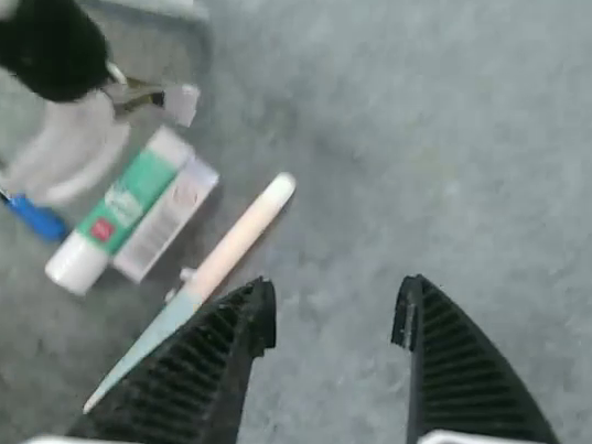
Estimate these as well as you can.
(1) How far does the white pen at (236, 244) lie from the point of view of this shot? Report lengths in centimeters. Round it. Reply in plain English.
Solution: The camera sees the white pen at (236, 244) at a depth of 23 centimeters.
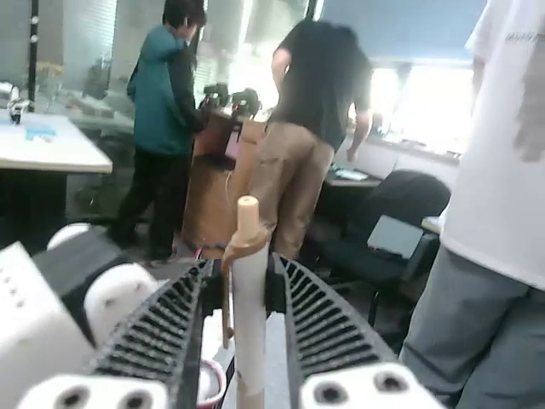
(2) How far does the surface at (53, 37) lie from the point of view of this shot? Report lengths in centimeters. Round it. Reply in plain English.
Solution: The camera sees the surface at (53, 37) at a depth of 189 centimeters.
